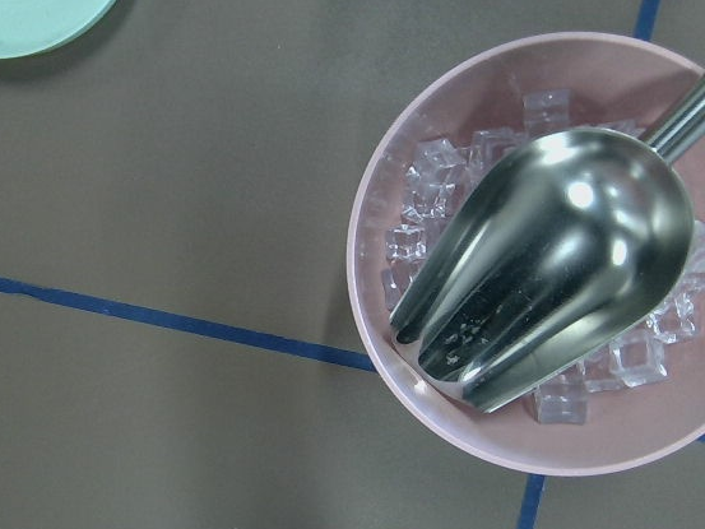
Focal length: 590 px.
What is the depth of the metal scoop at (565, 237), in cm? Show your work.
Physical size ≈ 10.0 cm
Opposite edges: (512, 153), (624, 330)
Apparent size = sqrt((624 - 512)^2 + (330 - 153)^2) = 209 px
Depth = focal length * physical size / apparent size = 590 * 10.0 / 209 = 28.2 cm
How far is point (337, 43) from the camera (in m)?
0.364
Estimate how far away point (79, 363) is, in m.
0.389
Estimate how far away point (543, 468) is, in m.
0.281
